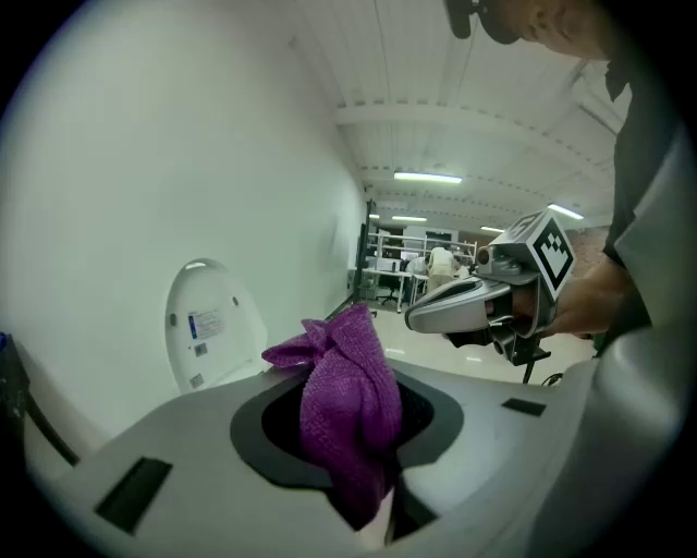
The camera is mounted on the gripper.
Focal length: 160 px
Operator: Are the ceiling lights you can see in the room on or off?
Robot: They are on.
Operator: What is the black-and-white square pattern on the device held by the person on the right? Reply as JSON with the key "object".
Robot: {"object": "fiducial marker"}
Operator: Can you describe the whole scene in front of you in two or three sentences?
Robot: I'm looking across a bright indoor workspace with a white wall on the left and long ceiling lights. Close to me, a purple textured cloth lies over a dark opening in a grey surface, and a person on the right holds a device with a black-and-white square marker on it. Farther back there are work tables and someone in a light top.
Operator: By how much does the camera's distance to the spot at (325, 133) exceed its distance to the spot at (258, 162)? No need to be exact.
Robot: 64 centimeters
Operator: Looking at this photo, what's the depth of the spot at (249, 332)? No need to be exact.
Robot: 66 centimeters
Operator: What's the depth to the lid at (212, 323)? No need to be exact.
Robot: 50 centimeters
Operator: Does the spot at (337, 179) appear deeper in the image than the spot at (399, 317)? True or false?
Robot: false
